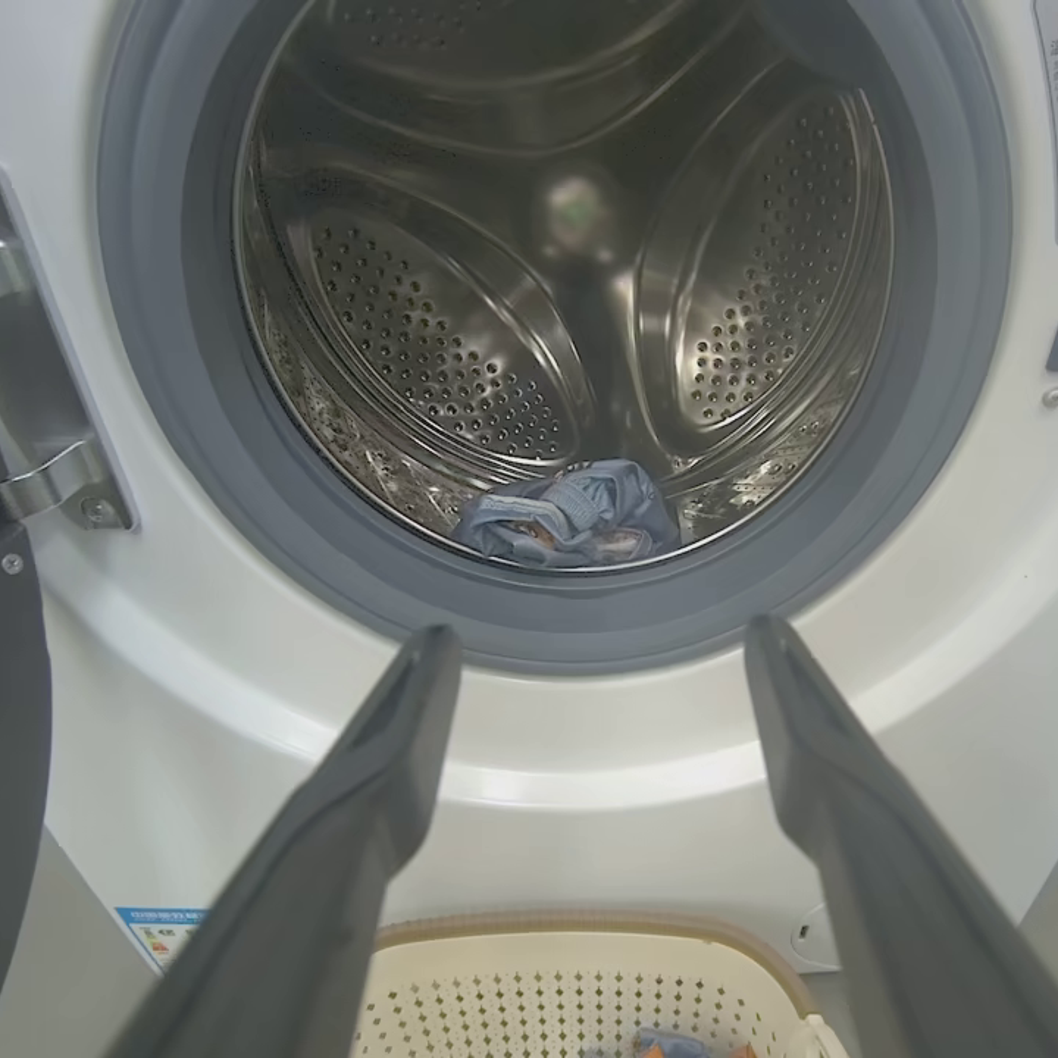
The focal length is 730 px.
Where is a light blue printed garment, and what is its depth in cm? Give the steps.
Pixel: (573, 519)
Edge pixels: (463, 544), (661, 500)
Apparent size = sqrt((661 - 463)**2 + (544 - 500)**2) = 203 px
True size ~ 11.8 cm
Depth = focal length * true size / apparent size = 730 * 11.8 / 203 = 42.4 cm
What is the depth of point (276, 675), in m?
0.343
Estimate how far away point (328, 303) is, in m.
0.574
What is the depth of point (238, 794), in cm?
36.3
